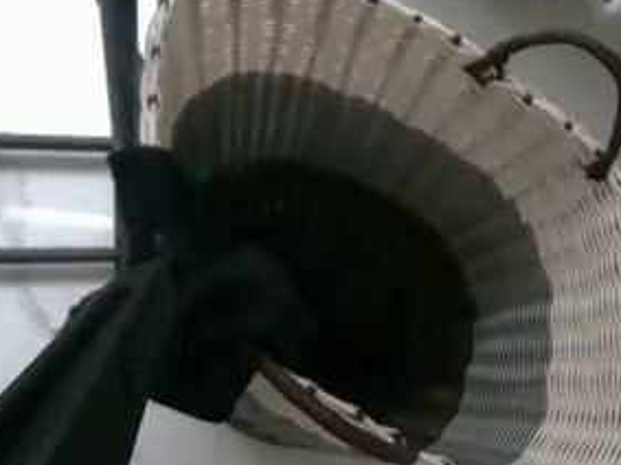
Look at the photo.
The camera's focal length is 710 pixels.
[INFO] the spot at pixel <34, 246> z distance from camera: 33.0 in
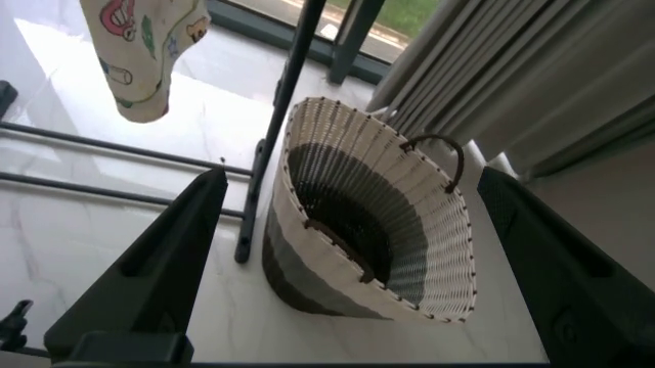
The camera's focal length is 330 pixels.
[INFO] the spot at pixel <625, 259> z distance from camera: 38.5 in
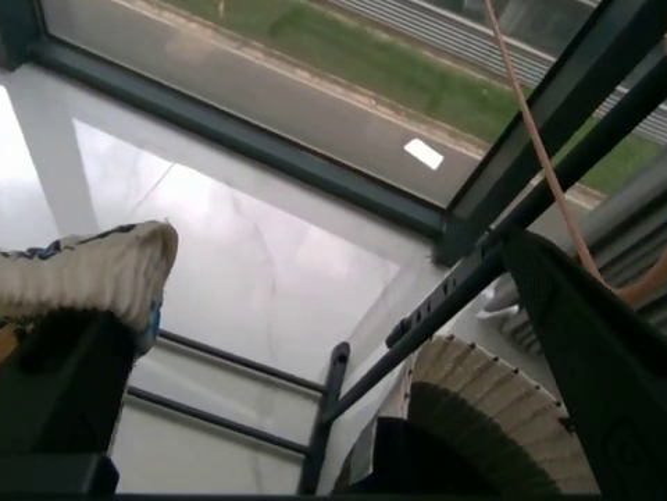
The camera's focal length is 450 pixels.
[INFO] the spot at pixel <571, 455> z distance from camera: 28.1 in
